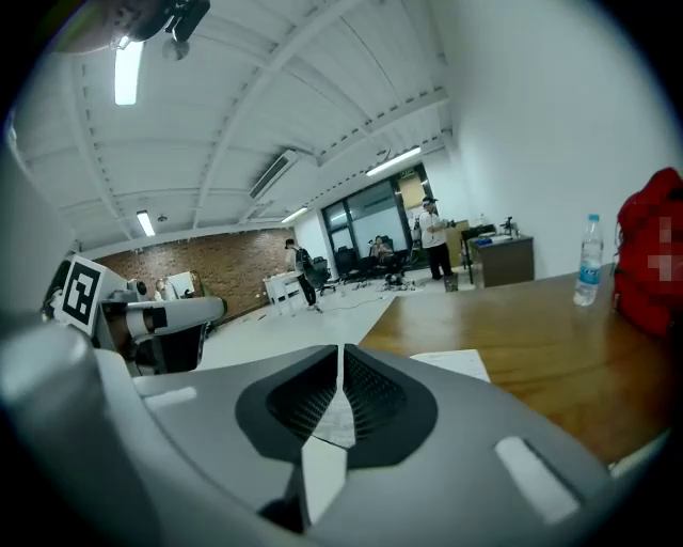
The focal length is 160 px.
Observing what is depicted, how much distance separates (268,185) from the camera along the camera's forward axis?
8.729 ft

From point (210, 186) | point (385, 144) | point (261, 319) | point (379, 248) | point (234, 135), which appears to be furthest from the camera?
point (379, 248)

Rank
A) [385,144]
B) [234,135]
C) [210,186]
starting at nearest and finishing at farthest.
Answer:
[234,135] < [210,186] < [385,144]

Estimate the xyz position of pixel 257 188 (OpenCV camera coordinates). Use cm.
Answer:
(-161.1, -153.8, 269.4)

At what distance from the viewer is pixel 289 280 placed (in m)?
3.162

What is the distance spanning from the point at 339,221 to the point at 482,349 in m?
5.009

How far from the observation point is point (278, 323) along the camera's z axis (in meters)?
2.904

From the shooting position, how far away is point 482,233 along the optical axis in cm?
176.7

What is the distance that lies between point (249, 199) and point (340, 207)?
104.06 inches

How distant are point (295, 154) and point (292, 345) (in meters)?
2.800

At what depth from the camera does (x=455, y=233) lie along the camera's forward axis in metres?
2.913

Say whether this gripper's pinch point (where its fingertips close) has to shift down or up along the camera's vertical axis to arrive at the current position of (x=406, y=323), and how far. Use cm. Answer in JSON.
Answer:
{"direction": "down", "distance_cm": 11.3}

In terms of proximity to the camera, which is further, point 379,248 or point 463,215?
point 379,248

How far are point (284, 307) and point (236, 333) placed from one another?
136.7cm

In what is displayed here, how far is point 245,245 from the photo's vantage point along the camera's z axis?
445.3 cm

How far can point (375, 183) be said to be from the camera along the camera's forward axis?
13.427 feet

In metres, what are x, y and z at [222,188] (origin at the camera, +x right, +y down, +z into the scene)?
(-2.387, -1.609, 2.595)

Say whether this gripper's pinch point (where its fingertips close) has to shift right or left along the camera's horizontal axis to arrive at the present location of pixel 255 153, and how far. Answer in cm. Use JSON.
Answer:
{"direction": "left", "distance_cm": 138.2}

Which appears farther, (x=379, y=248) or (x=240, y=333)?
(x=379, y=248)

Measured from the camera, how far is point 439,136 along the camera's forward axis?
2.558 m

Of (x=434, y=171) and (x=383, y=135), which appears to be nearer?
(x=383, y=135)

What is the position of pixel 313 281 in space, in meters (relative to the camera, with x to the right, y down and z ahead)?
(-0.562, 0.236, 3.088)

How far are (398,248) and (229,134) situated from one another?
4102mm

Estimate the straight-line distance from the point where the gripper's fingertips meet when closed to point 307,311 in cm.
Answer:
320.8

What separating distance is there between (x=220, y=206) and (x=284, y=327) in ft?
10.240

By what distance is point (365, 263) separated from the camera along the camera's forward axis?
4.635 metres

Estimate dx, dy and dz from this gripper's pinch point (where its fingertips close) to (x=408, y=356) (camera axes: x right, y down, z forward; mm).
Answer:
(154, 141, 215)
